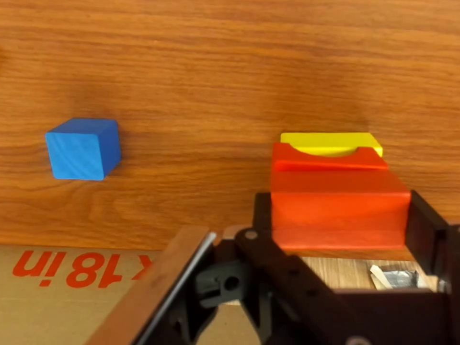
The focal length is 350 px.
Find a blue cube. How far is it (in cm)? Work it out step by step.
Position in the image: (78, 155)
Edges: (83, 118), (83, 180)
Size in pixels = 180 − 118 = 62 px
Physical size ≈ 3.9 cm
Depth = focal length × physical size / size in pixels = 350 × 3.9 / 62 = 22.0 cm
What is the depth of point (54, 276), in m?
0.271
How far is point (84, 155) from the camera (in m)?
0.205
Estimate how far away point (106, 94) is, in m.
0.221
